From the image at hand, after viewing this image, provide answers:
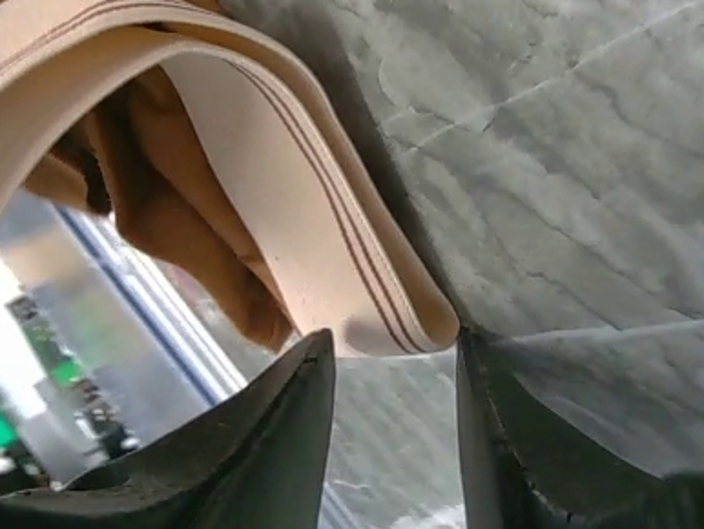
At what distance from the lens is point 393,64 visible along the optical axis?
0.121 meters

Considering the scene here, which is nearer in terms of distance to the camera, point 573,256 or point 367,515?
point 573,256

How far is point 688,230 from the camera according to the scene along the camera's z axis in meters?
0.090

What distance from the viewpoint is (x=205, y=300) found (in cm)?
29.0

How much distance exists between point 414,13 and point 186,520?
0.260 feet

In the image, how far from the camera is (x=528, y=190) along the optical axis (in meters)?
0.110

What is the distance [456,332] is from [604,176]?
2.15 inches

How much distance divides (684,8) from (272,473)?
7.8 cm

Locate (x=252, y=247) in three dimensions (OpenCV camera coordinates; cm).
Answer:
(-2.2, -0.4, 16.5)

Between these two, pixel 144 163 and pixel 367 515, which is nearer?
pixel 144 163

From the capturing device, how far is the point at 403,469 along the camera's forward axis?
0.720 ft

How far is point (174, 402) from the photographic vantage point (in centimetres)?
46.1

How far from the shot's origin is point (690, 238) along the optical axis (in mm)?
91

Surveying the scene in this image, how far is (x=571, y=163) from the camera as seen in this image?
10.0 centimetres

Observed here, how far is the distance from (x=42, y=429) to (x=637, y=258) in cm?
107.2

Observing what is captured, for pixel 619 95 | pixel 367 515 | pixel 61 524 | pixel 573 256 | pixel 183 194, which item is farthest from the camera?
pixel 367 515

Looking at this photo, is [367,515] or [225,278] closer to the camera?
[225,278]

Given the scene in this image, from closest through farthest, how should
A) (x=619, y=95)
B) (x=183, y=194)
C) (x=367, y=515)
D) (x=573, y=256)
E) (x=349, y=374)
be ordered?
(x=619, y=95) < (x=573, y=256) < (x=183, y=194) < (x=349, y=374) < (x=367, y=515)

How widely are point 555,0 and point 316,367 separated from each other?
7.8 centimetres

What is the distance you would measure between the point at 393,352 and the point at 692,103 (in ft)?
0.275

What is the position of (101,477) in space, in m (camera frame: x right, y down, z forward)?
(-0.027, 0.023, 0.080)

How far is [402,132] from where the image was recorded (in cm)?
12.8

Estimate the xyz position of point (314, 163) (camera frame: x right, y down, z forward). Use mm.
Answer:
(-7, -19, 135)
